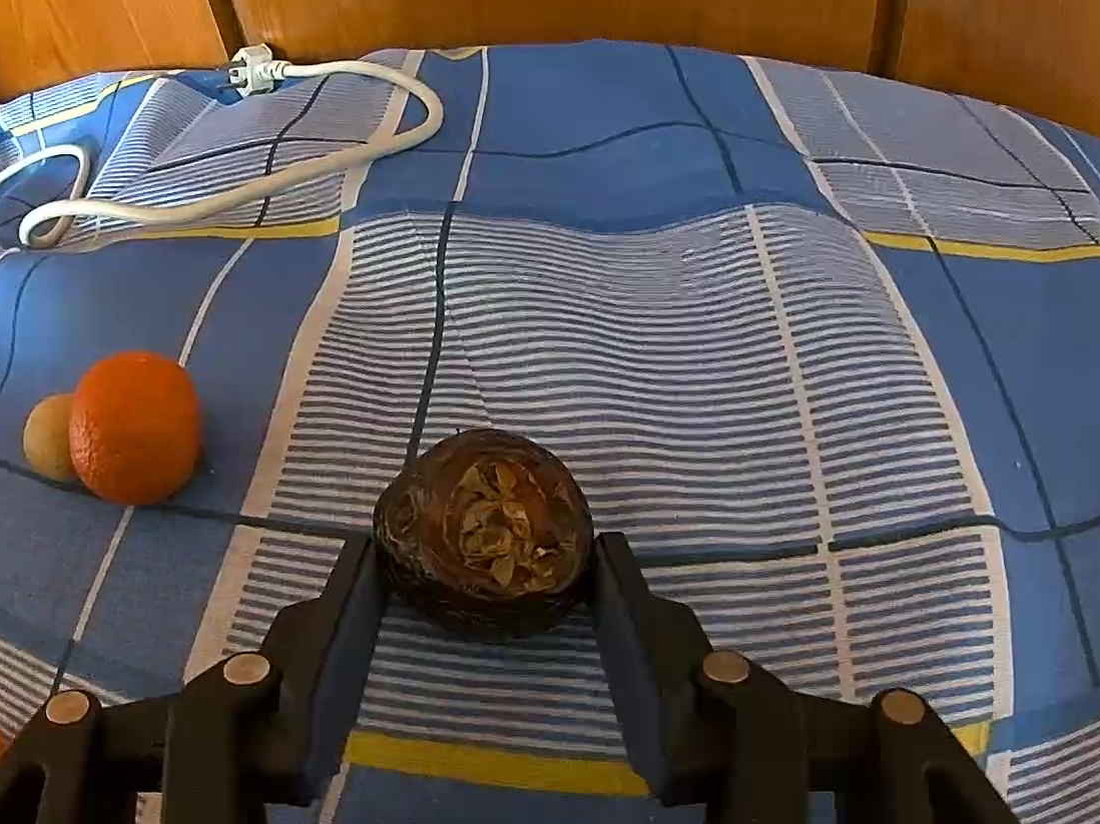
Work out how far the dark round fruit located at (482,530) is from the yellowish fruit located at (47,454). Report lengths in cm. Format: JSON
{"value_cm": 12.3}
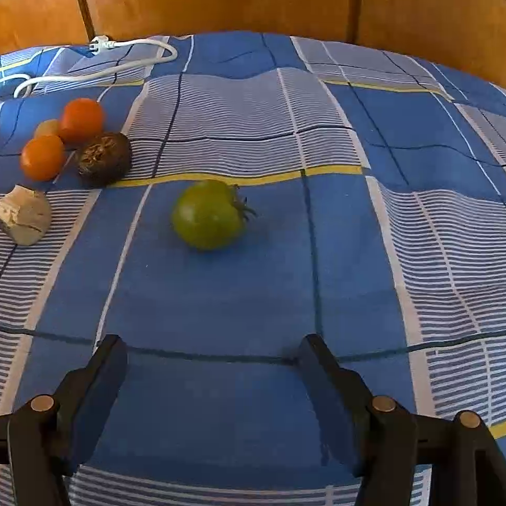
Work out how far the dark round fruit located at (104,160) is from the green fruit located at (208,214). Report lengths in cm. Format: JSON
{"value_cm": 8.8}
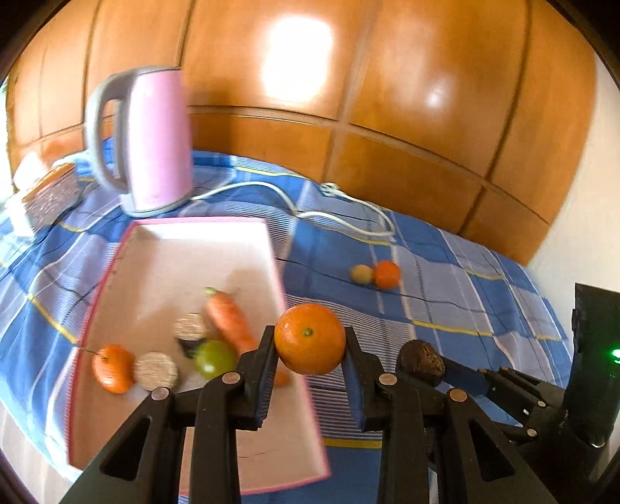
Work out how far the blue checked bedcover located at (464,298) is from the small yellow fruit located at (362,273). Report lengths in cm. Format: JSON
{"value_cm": 19.3}
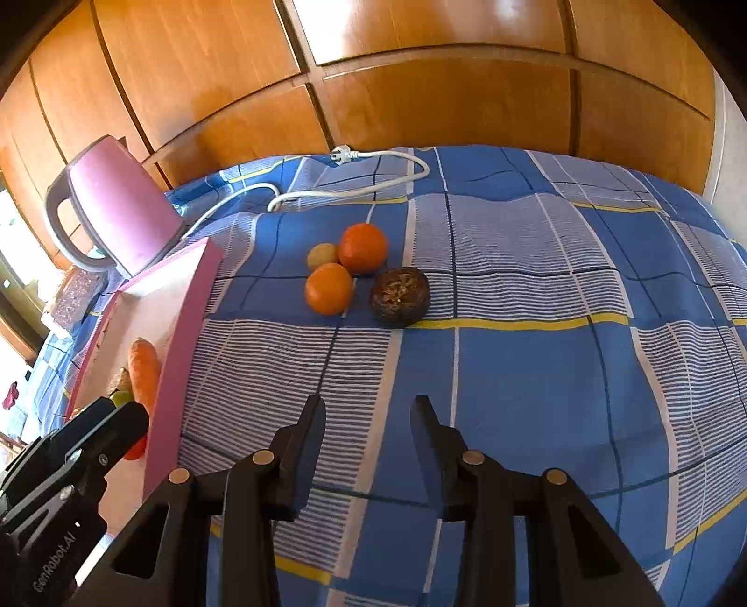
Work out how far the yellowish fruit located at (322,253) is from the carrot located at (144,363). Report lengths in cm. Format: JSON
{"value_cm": 17.2}
